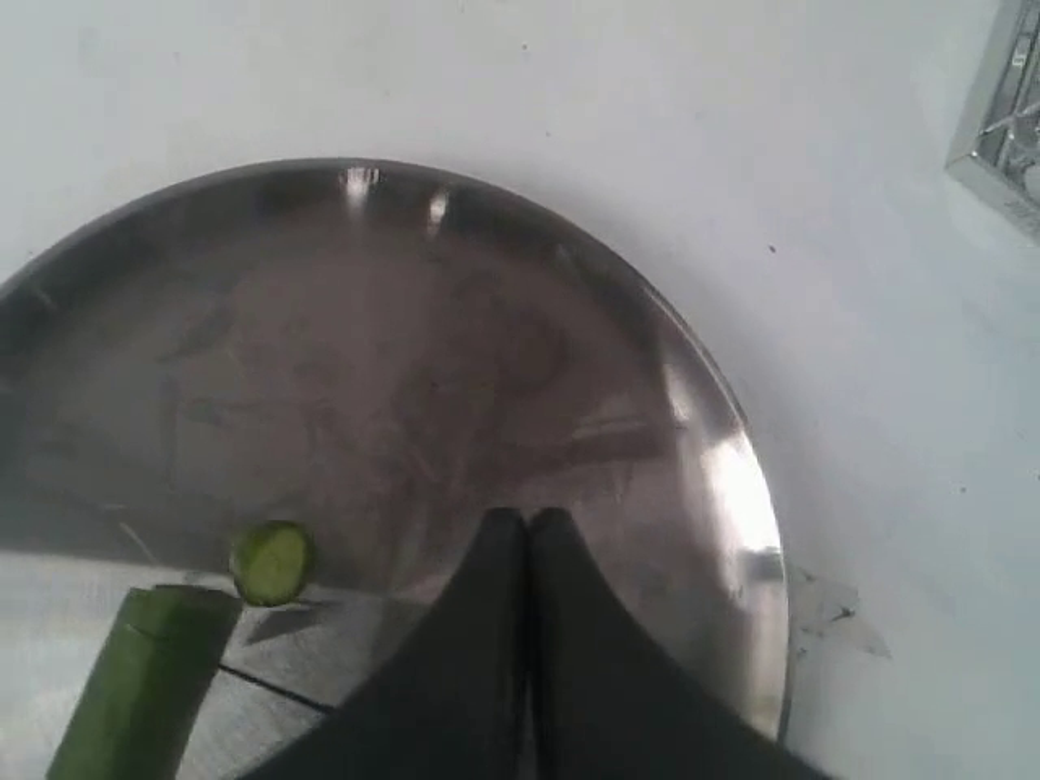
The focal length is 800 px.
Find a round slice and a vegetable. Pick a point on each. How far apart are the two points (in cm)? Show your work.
Round slice: at (272, 553), depth ≈ 22.5 cm
Vegetable: at (153, 673), depth ≈ 18.5 cm
Difference across the image ≈ 2.3 cm
Depth difference = 22.5 − 18.5 = 4.0 cm
Straight-line distance = √(difference across the image² + depth difference²) = √(2.3² + 4.0²) = 4.6 cm
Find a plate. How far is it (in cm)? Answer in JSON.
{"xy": [366, 350], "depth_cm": 24.9}
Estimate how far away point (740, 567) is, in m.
0.267
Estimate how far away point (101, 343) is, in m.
0.225
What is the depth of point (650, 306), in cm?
27.5
